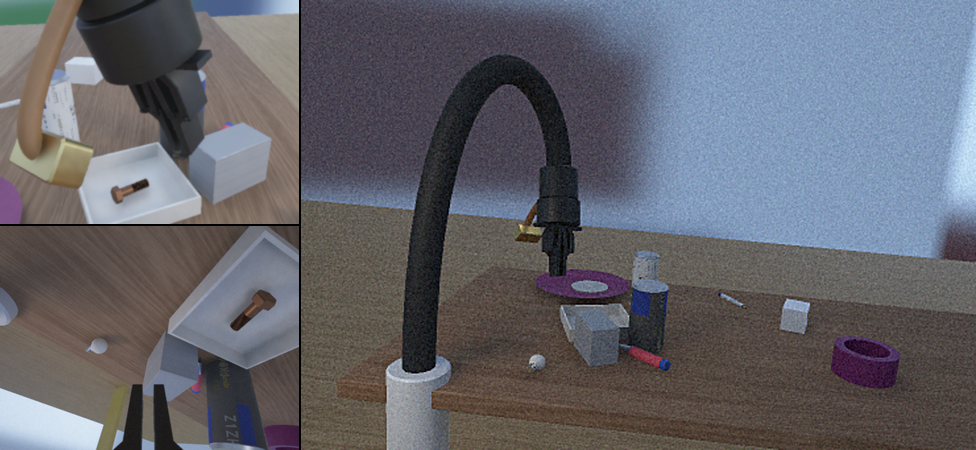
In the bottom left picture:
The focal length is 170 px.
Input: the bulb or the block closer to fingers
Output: the block
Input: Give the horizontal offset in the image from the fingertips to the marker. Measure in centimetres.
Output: right by 9.3cm
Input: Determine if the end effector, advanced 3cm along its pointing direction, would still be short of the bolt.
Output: yes
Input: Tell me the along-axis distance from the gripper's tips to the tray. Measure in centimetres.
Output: roughly 9.2cm
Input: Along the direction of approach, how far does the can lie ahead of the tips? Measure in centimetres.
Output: roughly 4.9cm
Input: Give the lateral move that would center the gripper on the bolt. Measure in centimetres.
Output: right by 10.6cm
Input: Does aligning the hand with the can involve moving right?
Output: yes
